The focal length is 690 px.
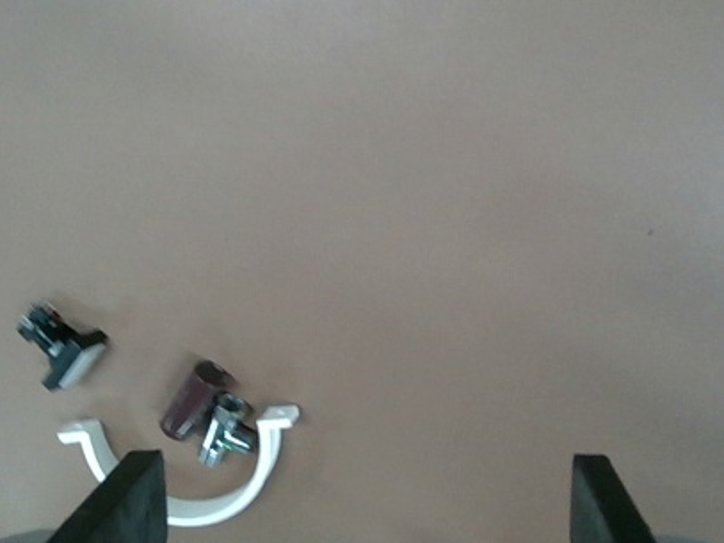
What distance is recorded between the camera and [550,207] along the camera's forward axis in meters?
0.487

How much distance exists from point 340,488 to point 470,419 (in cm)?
12.6

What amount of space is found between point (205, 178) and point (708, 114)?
1.198 feet

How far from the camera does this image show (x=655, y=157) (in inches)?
18.28

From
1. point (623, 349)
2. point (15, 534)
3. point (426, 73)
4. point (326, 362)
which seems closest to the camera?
point (426, 73)

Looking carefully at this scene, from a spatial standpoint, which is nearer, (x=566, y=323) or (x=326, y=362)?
(x=566, y=323)

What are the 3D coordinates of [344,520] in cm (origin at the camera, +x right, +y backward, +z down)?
(-1.4, -59.0, 20.7)

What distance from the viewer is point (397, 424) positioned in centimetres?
55.7

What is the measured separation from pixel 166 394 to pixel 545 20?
1.358 ft

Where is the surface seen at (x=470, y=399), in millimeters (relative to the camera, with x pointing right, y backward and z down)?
(85, -540, 100)

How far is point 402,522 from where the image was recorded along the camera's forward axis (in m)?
0.581

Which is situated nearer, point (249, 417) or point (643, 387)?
point (643, 387)

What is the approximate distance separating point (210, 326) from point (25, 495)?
0.244 m

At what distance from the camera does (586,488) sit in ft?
0.458

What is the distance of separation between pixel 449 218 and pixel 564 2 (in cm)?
16.9

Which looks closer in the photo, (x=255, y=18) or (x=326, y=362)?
(x=255, y=18)

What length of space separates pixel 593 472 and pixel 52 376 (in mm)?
514

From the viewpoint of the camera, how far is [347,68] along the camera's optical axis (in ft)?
1.590

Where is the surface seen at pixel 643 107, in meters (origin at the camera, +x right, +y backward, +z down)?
(0.194, -0.457, -0.113)

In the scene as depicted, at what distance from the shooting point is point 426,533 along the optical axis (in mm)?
580

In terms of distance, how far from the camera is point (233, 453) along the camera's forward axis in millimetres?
587

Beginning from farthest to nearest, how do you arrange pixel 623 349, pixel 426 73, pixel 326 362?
pixel 326 362 > pixel 623 349 > pixel 426 73

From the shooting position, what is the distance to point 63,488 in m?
0.627
